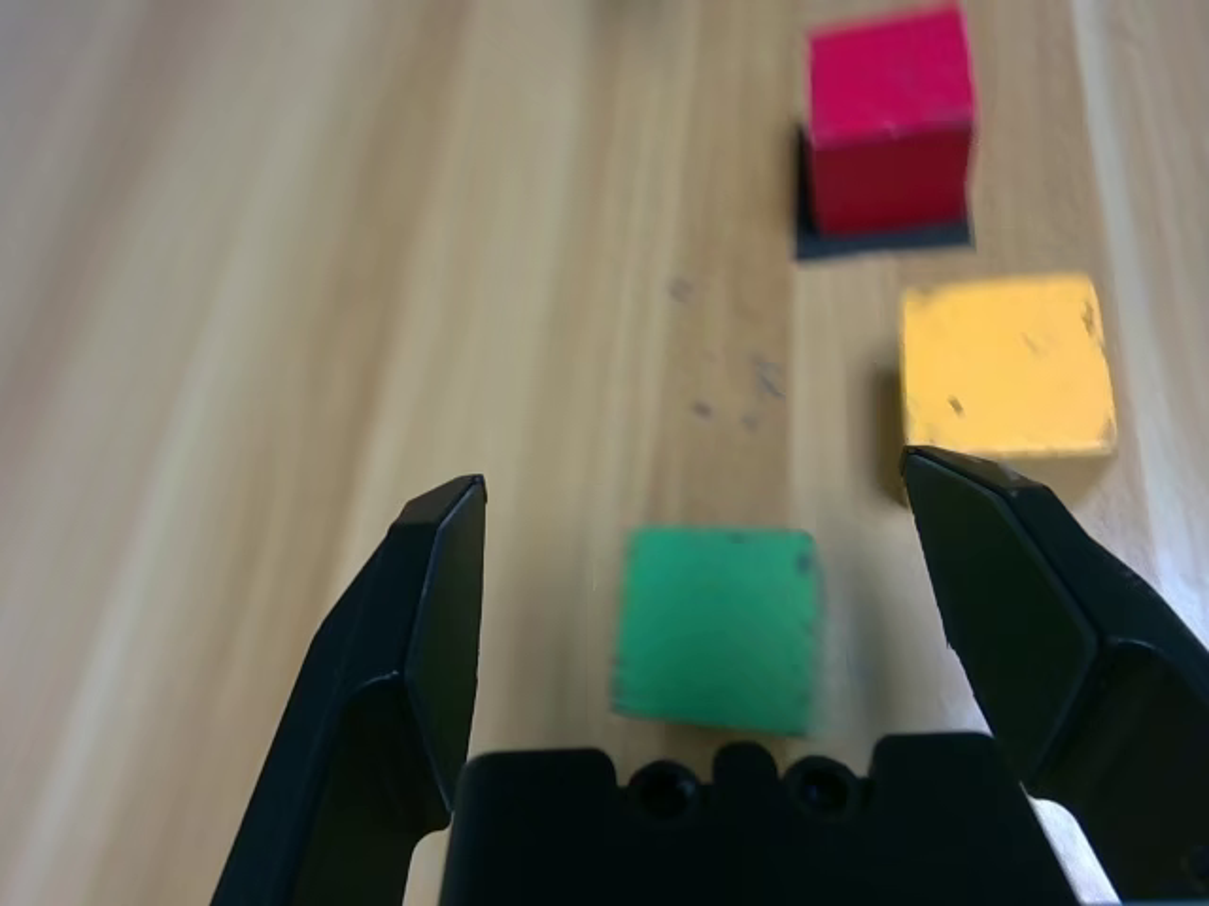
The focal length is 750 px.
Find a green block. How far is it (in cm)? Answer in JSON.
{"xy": [722, 627], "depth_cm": 15.0}
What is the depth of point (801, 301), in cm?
21.9
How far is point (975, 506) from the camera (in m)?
0.10
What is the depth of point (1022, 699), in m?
0.09
